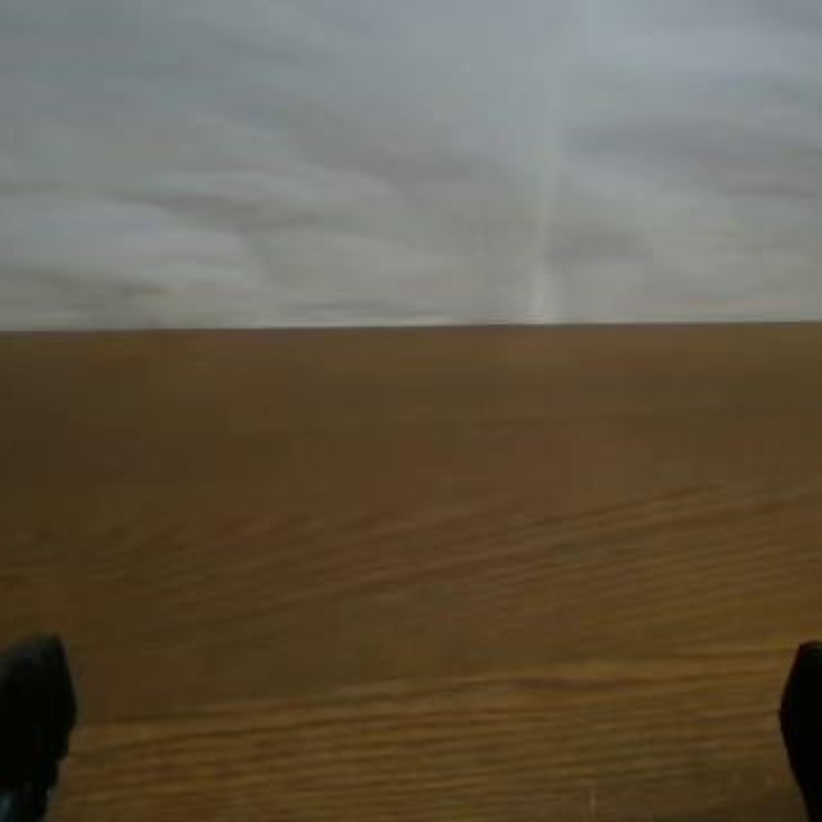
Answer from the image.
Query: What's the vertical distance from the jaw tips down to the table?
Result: About 0.178 metres
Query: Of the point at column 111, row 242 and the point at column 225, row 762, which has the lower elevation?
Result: The point at column 225, row 762
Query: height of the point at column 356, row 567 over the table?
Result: About 0.000 metres
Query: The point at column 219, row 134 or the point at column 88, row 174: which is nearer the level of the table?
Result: The point at column 88, row 174
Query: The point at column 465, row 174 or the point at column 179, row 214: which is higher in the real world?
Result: The point at column 465, row 174
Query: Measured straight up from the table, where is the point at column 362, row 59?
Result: About 0.215 metres
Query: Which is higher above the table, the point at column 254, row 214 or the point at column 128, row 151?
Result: The point at column 128, row 151
